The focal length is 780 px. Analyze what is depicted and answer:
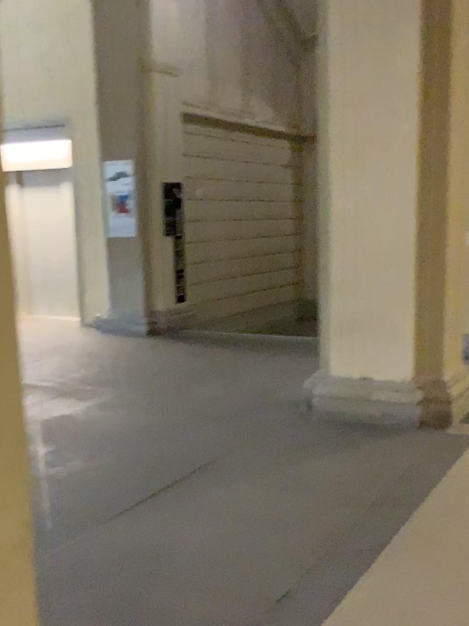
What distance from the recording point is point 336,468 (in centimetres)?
430

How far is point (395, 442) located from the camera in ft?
15.6

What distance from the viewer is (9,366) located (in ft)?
5.61

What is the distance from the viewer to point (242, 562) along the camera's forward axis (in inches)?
123

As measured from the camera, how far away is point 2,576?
1.72 metres

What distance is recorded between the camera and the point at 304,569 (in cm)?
304

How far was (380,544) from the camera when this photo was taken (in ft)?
10.6

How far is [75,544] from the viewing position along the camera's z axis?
10.9 feet

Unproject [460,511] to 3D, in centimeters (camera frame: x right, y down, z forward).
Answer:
(104, 92, 355)

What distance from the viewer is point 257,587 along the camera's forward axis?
2.90 meters
